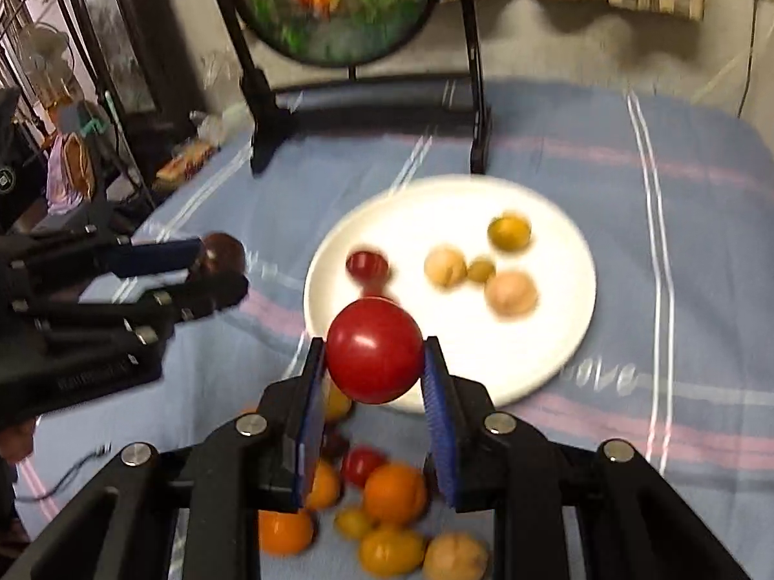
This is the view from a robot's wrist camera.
1. Judging sizes from this photo as if everything were the same distance away, would you underestimate or overestimate the size of the big orange at (395, 489) relative to the red tomato-like fruit at (373, 344)?
underestimate
2. Which of the big orange at (395, 489) or the red tomato-like fruit at (373, 344) could a straight wire from the camera reach using the shorter length?
the red tomato-like fruit
3. Scanning the photo from top to bottom, which of the big orange at (395, 489) or the red tomato-like fruit at (373, 344) would you reach last?
the big orange
4. If a banner gradually covered the image from the bottom up, which of the red tomato-like fruit at (373, 344) or the big orange at (395, 489) would be hidden first?
the big orange
